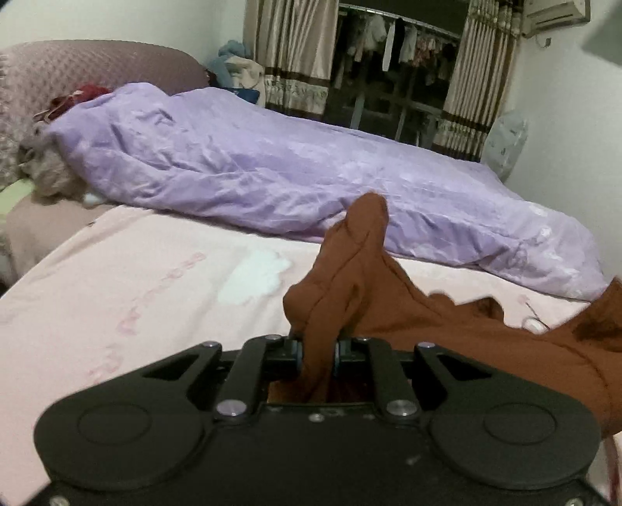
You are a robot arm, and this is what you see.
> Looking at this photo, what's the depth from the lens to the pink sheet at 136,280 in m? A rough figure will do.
0.4 meters
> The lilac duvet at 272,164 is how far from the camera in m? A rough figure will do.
0.7 meters
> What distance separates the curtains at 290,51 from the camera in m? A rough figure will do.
1.9 meters
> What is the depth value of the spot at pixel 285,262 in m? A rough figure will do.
0.5 meters
